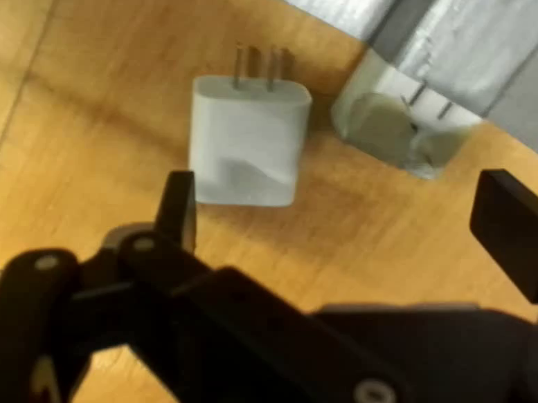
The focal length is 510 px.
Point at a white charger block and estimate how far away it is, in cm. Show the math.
Pixel: (252, 112)
Opposite edges: (246, 204), (253, 79)
Span in pixels = √((253 − 246)² + (204 − 79)²) = 125 px
Actual span ≈ 4.6 cm
Depth = focal length × actual span / span in pixels = 510 × 4.6 / 125 = 18.8 cm
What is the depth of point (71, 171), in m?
0.21
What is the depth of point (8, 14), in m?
0.18
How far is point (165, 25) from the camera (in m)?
0.18
